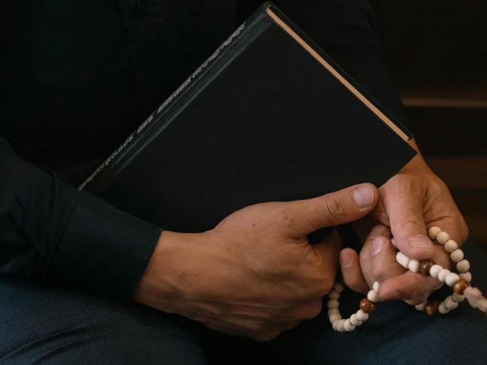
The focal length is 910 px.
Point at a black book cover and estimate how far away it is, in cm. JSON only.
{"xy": [252, 134], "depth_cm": 68.1}
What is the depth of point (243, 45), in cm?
64.5
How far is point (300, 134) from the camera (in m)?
0.678
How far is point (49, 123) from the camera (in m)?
0.742
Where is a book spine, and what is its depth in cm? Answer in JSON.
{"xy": [174, 102], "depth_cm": 67.7}
